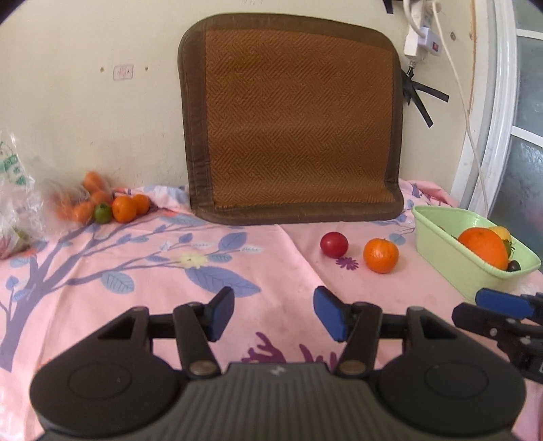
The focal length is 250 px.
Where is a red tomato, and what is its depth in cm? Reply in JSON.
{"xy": [334, 244], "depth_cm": 25.6}
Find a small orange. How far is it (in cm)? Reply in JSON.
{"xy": [380, 255], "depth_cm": 23.7}
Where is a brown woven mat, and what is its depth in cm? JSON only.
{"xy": [291, 122], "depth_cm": 36.0}
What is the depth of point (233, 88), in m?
0.319
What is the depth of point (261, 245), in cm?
27.5
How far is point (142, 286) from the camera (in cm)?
19.1
